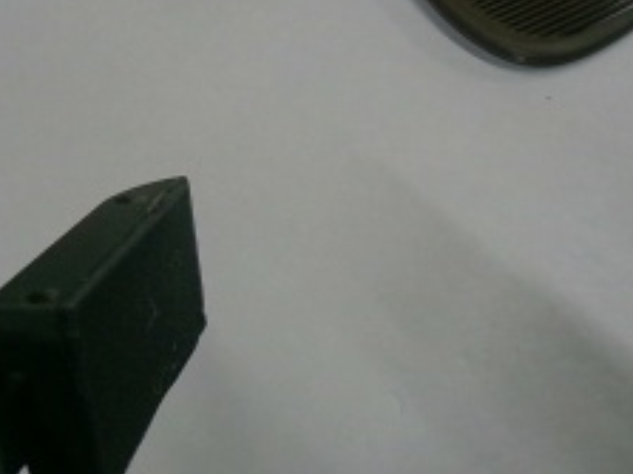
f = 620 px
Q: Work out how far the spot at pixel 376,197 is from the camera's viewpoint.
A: About 6 inches
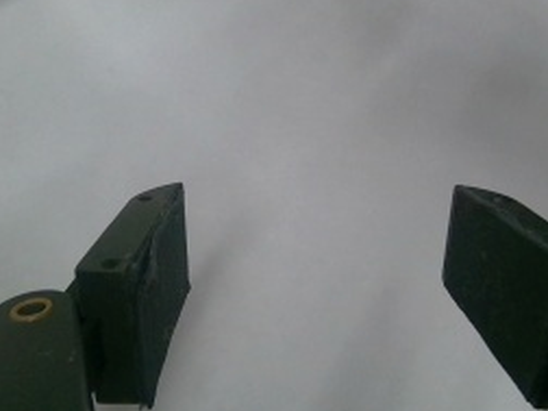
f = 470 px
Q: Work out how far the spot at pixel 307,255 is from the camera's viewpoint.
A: About 7 inches
